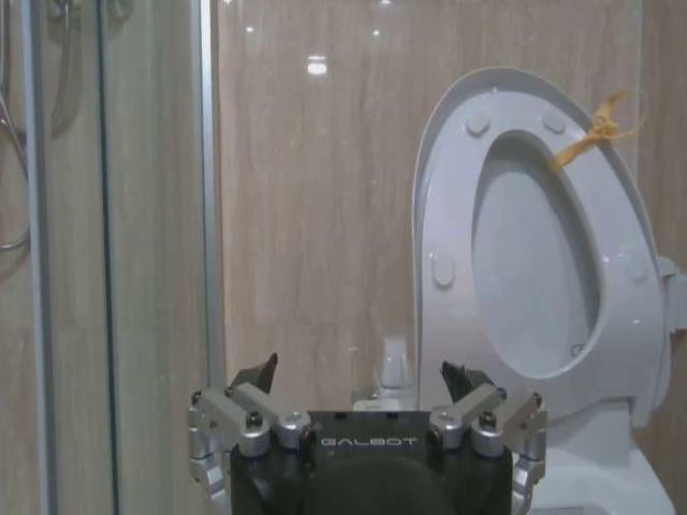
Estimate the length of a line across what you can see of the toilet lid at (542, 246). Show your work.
True span ≈ 36.6 cm
Opposite edges: (414, 250), (653, 243)
Span in the image = √((653 − 414)² + (250 − 243)²) = 239 px
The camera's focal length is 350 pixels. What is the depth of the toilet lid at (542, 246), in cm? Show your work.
Depth = focal length × true span ÷ span in the image = 350 × 36.6 ÷ 239 = 53.6 cm
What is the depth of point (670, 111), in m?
0.813
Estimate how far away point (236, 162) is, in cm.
82.7
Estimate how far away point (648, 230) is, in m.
0.529
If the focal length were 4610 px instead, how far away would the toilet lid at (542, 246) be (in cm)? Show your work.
Depth = focal length × true span ÷ span in the image = 4610 × 36.6 ÷ 239 = 706.0 cm
